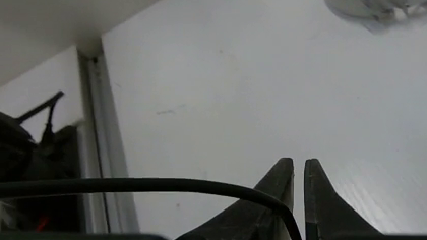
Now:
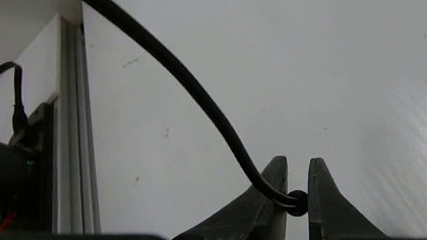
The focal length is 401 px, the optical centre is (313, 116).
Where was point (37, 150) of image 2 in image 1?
[63, 165]
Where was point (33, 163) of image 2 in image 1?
[63, 177]
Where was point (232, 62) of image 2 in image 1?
[264, 136]
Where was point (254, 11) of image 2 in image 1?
[282, 103]
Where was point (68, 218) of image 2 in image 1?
[101, 228]
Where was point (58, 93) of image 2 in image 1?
[84, 120]
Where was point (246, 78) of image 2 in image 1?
[276, 150]
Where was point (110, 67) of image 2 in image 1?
[141, 110]
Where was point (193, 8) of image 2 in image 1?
[227, 84]
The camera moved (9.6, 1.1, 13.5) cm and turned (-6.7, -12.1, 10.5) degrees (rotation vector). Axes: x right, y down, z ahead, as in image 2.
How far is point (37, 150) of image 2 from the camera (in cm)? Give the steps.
Same point in image 1: (63, 165)
Lens distortion: too large to triangulate
Depth ≈ 39.9 cm
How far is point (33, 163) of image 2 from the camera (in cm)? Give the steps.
Same point in image 1: (63, 177)
Lens distortion: too large to triangulate
Depth ≈ 38.1 cm
